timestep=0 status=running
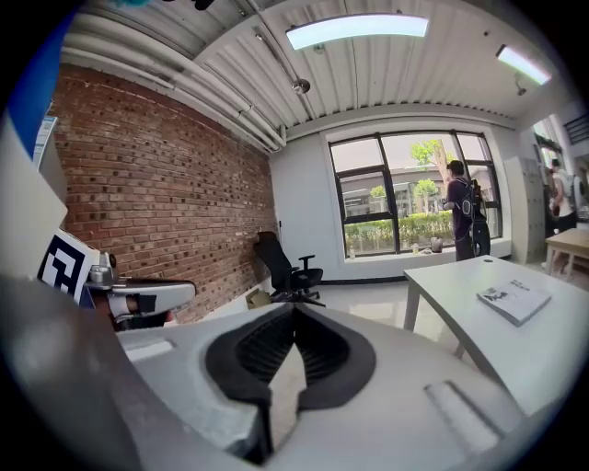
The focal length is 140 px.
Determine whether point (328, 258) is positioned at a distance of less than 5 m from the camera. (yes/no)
Yes.
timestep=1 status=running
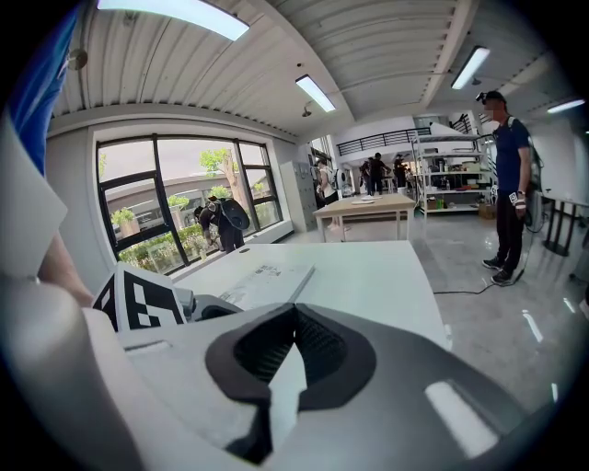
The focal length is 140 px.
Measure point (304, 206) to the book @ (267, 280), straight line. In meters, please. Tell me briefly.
Roughly 3.36 m.
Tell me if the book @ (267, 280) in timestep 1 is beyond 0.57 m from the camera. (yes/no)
No.
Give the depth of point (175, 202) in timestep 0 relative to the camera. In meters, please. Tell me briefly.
0.95 m or so.
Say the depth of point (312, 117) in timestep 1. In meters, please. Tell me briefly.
Roughly 2.94 m from the viewpoint.
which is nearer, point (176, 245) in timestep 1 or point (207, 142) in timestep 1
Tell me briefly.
Point (176, 245) in timestep 1, I think.
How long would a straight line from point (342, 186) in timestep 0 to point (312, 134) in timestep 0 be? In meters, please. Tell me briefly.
Around 1.11 m, point to point.
